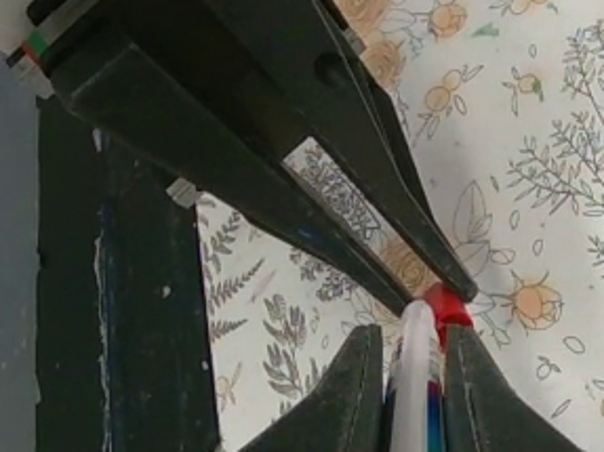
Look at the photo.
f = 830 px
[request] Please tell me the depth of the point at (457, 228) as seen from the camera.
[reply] 0.316 meters
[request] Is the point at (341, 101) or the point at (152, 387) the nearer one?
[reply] the point at (341, 101)
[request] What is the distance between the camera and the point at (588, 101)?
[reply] 0.296 meters
